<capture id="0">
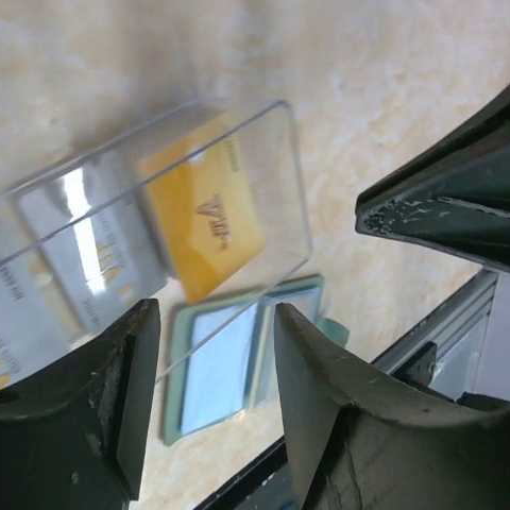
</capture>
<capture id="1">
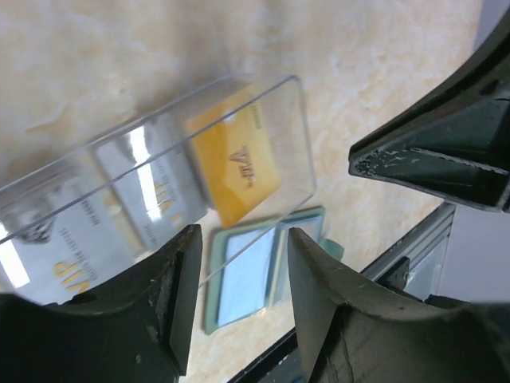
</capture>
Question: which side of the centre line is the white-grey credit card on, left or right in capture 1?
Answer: Left

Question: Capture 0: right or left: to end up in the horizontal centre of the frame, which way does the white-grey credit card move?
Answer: Right

